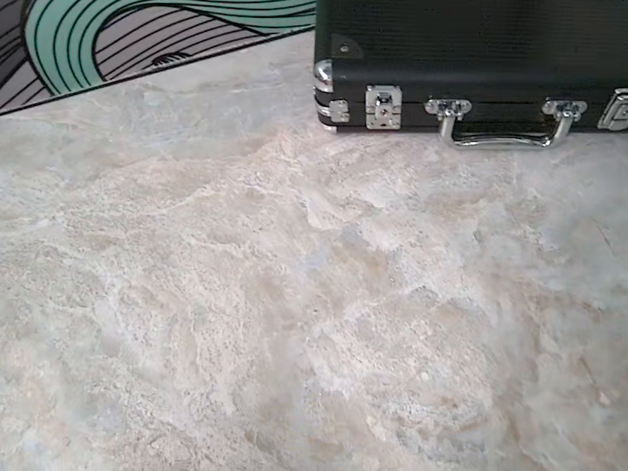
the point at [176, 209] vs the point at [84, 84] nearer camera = The point at [176, 209].
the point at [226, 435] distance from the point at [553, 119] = 32.9 cm.
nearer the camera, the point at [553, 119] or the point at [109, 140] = The point at [553, 119].
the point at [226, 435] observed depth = 32.6 cm.
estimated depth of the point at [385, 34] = 39.4 cm.
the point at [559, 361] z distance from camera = 31.9 cm.
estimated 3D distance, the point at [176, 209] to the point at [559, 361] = 30.2 cm.
